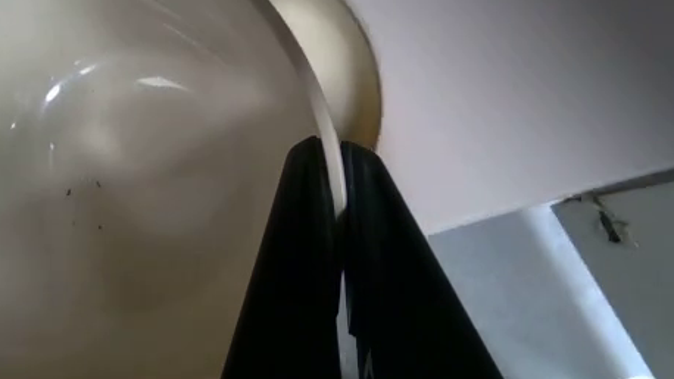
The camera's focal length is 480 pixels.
Depth estimate for the surface at (x=386, y=110), please. I need it in cm. Tell me briefly.
=> The depth is 21.3 cm.
From the camera, how far is the surface at (x=194, y=47)? I need it in cm. Tell me briefly.
=> Roughly 15.5 cm from the viewpoint.
How far is the surface at (x=78, y=99) from where the picture was taken? I need it in cm. Tell me briefly.
=> Looks like 16.6 cm.
camera to the surface at (x=362, y=112) distance pls
I need it in cm. Tell me briefly.
=> Estimated at 21.8 cm.
Find which of the surface at (x=211, y=307) and the surface at (x=439, y=90) lies farther from the camera. Tell me briefly.
=> The surface at (x=439, y=90) is more distant.
Let me check the distance from the surface at (x=194, y=47) to the surface at (x=362, y=112). I need it in cm. Tell me briefly.
=> Around 8.7 cm, point to point.
Give me the direct distance from the surface at (x=78, y=99) to the surface at (x=439, y=90). I need it in cm. Tell me briefly.
=> Roughly 14.5 cm.
